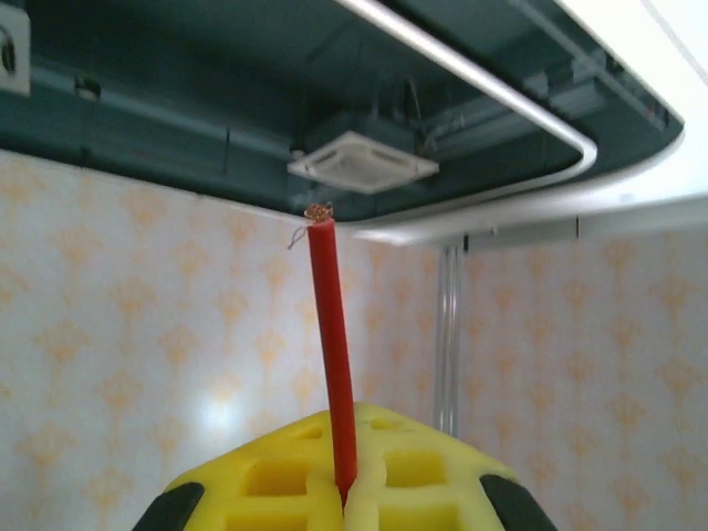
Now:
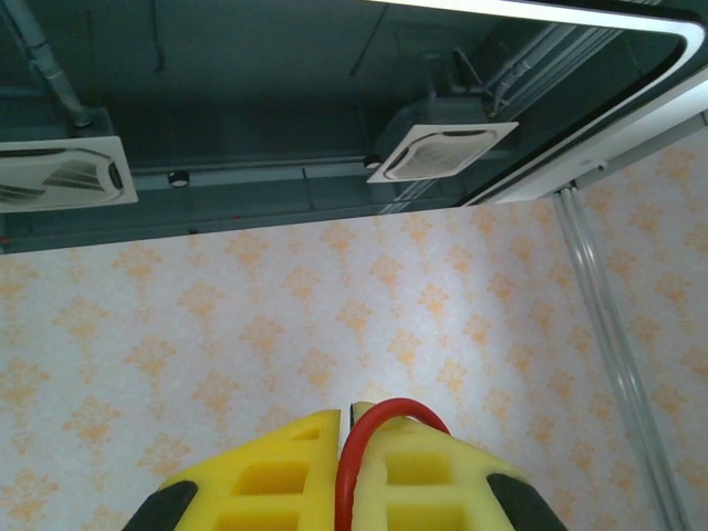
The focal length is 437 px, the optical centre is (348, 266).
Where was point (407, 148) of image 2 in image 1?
[335, 151]
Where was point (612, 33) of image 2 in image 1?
[534, 127]
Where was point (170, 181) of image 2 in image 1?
[77, 87]
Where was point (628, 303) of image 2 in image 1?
[468, 360]
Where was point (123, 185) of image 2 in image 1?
[16, 70]
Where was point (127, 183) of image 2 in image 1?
[22, 70]
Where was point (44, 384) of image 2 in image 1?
out of view
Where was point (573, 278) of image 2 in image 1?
[434, 326]
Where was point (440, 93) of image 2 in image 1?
[382, 112]
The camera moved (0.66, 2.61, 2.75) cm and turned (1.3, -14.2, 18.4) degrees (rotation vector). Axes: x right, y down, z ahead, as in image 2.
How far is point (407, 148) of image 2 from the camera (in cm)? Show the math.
Match in image 1: (335, 151)
Lens distortion: small
With the camera's turn undone = (335, 151) rotated by (-1.3, 14.2, -18.4) degrees = (408, 153)
Disparity in y = 153 − 148 = 5 px, too small to triangulate
Depth by eye ≈ 325.2 cm
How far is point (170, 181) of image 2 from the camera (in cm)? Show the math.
Match in image 1: (77, 87)
Lens distortion: small
With the camera's turn undone = (77, 87) rotated by (-1.3, 14.2, -18.4) degrees = (175, 185)
Disparity in x = 175 − 170 = 5 px, too small to triangulate
Depth by eye ≈ 312.5 cm
